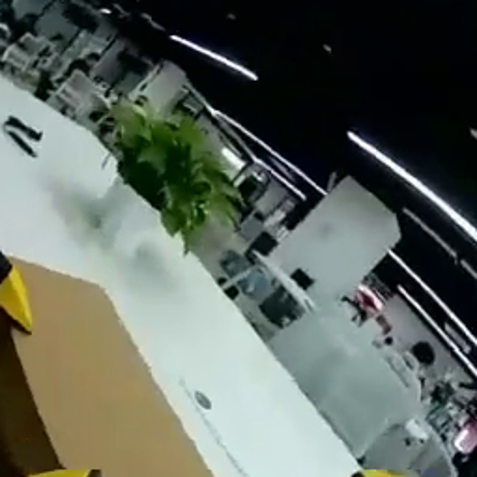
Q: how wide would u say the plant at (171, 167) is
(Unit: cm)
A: 19.0 centimetres
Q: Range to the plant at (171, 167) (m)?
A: 0.805 metres
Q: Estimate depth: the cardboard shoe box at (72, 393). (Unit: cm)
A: 28.5 centimetres
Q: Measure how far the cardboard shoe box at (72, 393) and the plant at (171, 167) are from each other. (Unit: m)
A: 0.629 metres
